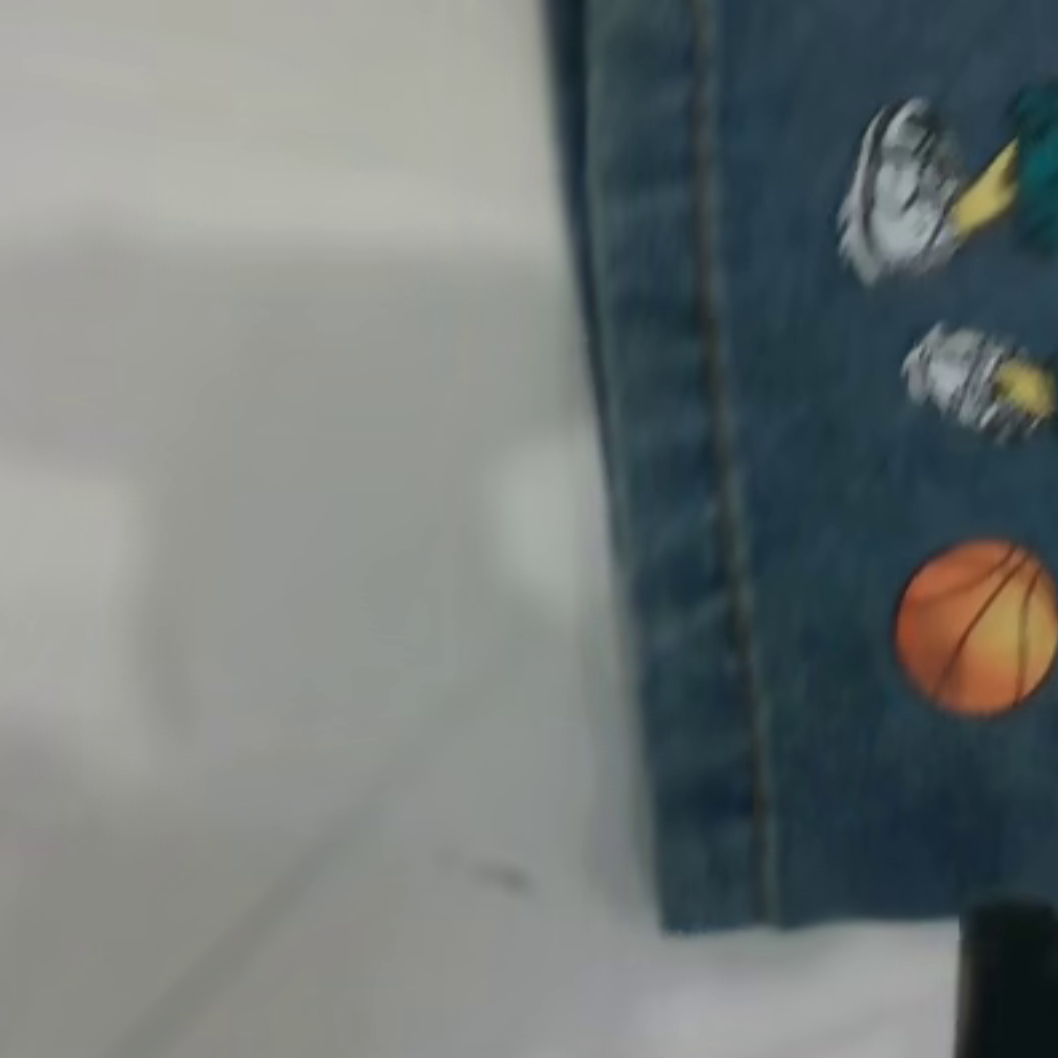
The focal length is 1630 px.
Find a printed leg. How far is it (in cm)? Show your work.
Location: (987, 386)
Opposite edges: (915, 348), (1048, 418)
Apparent size = √((1048 - 915)² + (418 - 348)²) = 150 px
True size ≈ 2.4 cm
Distance from the camera = focal length · true size / apparent size = 1630 · 2.4 / 150 = 26.1 cm
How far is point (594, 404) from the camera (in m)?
0.238
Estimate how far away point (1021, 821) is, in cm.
26.0
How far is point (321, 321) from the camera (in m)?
0.226
